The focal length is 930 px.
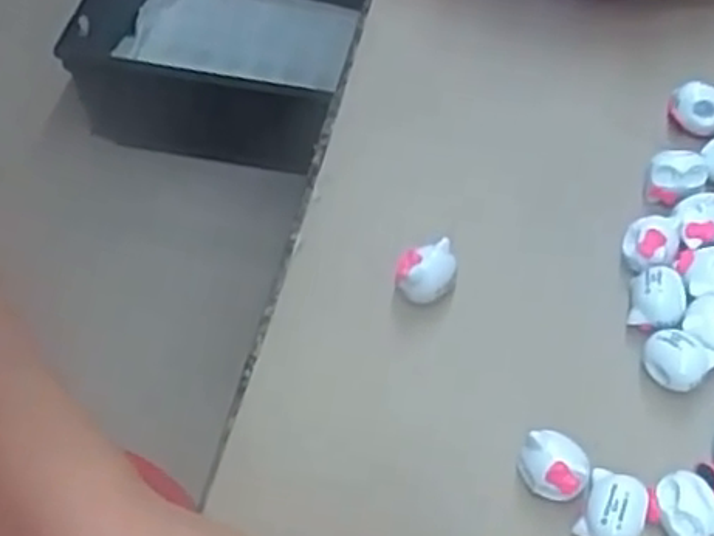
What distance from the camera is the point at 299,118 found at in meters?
1.240

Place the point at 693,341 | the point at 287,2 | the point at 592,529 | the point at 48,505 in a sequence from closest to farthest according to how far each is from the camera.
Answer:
1. the point at 48,505
2. the point at 592,529
3. the point at 693,341
4. the point at 287,2

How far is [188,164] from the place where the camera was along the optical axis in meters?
1.356

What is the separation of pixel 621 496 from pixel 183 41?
4.335ft

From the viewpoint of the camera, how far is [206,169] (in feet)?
4.440

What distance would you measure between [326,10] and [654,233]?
115.6cm

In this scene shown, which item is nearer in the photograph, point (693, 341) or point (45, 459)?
point (45, 459)

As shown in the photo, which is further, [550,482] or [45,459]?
[550,482]

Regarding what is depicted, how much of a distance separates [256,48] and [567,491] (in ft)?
4.170

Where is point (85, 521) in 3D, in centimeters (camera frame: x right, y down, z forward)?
(-6.9, 6.4, 24.1)

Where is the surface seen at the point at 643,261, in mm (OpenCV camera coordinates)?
(117, -3, 370)

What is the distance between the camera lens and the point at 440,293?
377 millimetres

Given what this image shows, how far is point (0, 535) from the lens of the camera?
255 mm

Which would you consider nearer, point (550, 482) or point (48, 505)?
point (48, 505)

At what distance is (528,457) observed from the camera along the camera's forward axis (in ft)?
1.061

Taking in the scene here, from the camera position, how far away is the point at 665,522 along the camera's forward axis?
315 millimetres

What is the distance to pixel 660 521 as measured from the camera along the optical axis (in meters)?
0.318

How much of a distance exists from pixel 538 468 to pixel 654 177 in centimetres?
14.8

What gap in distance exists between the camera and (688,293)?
0.362 m

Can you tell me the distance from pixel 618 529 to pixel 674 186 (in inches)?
6.21

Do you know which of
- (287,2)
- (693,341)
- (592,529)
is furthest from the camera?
(287,2)

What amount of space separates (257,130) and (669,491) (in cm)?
102.9

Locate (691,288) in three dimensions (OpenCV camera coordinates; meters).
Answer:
(0.134, 0.008, 0.362)
